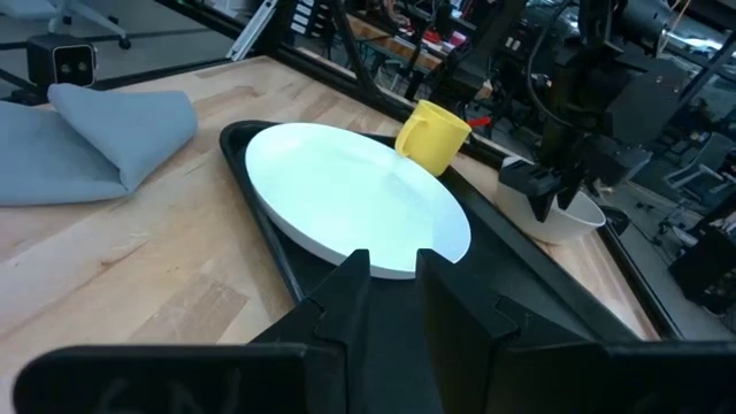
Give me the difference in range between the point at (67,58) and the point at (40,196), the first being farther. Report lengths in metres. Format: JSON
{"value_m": 0.095}

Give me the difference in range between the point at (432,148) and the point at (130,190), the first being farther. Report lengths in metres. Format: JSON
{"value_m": 0.226}

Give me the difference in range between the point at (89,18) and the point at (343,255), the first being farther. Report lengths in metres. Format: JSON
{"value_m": 2.066}

